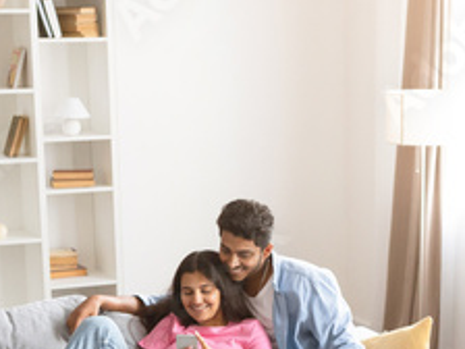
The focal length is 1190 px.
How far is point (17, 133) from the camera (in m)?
5.629
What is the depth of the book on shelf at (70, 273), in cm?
587.5
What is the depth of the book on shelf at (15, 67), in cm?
555.7
